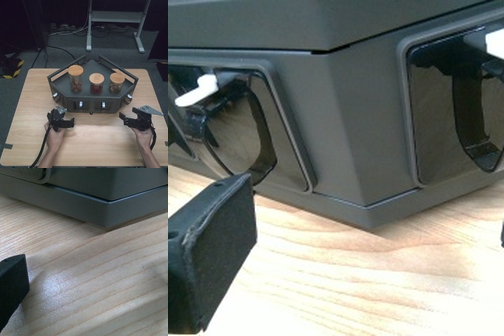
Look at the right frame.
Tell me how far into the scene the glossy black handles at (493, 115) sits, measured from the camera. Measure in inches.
5.4 inches
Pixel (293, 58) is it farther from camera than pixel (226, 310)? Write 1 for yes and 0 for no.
0
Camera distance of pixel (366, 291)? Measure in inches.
7.1 inches
